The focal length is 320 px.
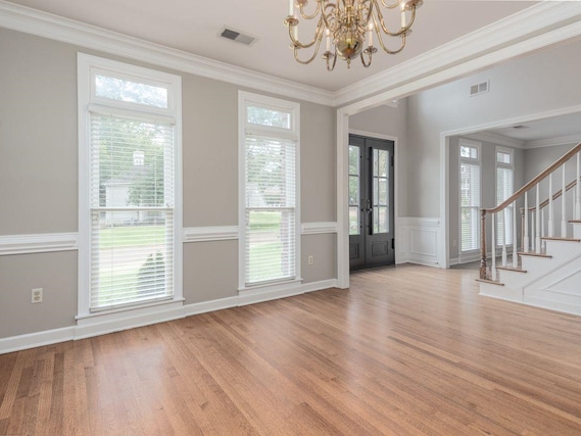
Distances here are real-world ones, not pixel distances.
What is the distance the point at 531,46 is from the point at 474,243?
5150 millimetres

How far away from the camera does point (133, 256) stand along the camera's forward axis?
3.25 m

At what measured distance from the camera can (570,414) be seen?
194 cm

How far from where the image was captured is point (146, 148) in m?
3.31

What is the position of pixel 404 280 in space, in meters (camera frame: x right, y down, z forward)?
(1.88, 1.03, 5.39)

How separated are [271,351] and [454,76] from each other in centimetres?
328

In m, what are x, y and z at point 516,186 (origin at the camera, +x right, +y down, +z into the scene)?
(5.68, -0.80, 8.35)

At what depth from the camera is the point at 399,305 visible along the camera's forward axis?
401 centimetres

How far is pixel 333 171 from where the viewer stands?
194 inches

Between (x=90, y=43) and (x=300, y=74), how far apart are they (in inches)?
90.5

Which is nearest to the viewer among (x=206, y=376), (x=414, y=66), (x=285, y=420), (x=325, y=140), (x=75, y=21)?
(x=285, y=420)

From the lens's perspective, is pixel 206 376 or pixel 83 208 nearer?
pixel 206 376

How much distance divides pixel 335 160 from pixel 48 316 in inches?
155

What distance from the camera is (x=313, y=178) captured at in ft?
15.5

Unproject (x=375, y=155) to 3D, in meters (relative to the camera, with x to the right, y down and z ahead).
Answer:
(1.68, -1.23, 6.49)

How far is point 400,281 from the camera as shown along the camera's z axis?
5.32m

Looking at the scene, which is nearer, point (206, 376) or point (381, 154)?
point (206, 376)

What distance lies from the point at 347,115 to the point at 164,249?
3.20 metres

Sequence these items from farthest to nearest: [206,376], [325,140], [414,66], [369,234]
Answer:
1. [369,234]
2. [325,140]
3. [414,66]
4. [206,376]

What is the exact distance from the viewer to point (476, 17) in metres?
2.94

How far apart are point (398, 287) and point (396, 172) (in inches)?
110

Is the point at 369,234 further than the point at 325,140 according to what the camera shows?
Yes

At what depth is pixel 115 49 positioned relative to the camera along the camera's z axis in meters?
3.16
